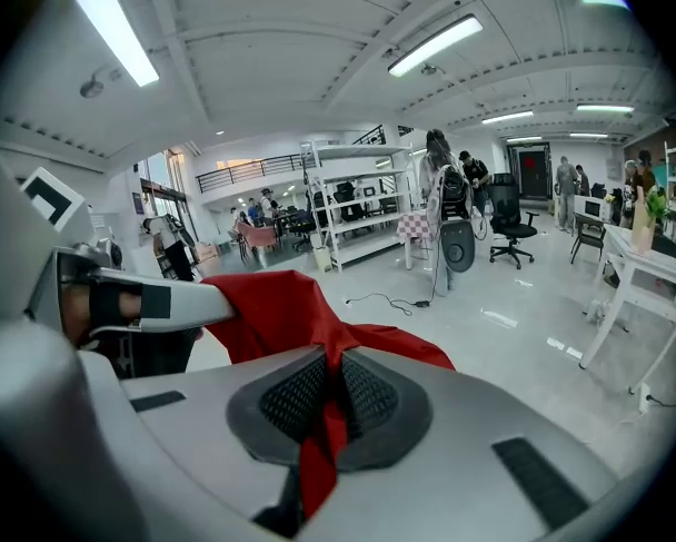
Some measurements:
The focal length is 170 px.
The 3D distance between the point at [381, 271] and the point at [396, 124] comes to 10.2 feet.
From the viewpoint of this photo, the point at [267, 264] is 9.1 feet away.
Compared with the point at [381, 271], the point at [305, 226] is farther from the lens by 3.1 feet.
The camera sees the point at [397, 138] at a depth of 9.2 feet.
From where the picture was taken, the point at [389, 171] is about 8.1 feet away.
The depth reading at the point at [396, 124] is 8.8 feet.
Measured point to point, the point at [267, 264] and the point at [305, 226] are 3.4 feet apart.
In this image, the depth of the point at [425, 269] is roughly 6.6 feet.
